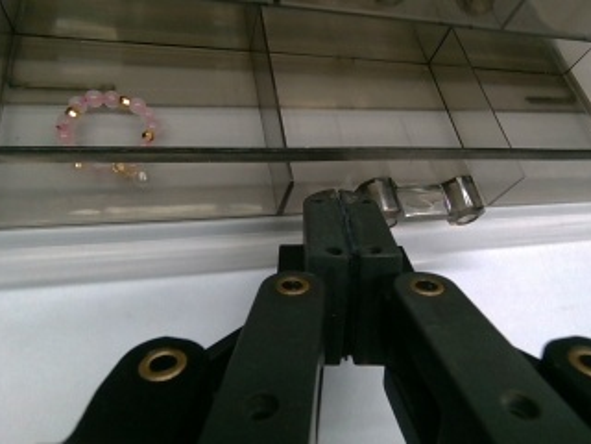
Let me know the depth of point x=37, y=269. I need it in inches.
approx. 3.8 inches
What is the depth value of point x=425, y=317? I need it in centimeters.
approx. 5.7 centimeters
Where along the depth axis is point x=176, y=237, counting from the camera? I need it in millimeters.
approx. 105 millimeters
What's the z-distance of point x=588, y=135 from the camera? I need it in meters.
approx. 0.163 meters
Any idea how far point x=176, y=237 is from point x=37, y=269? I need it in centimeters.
approx. 3.2 centimeters
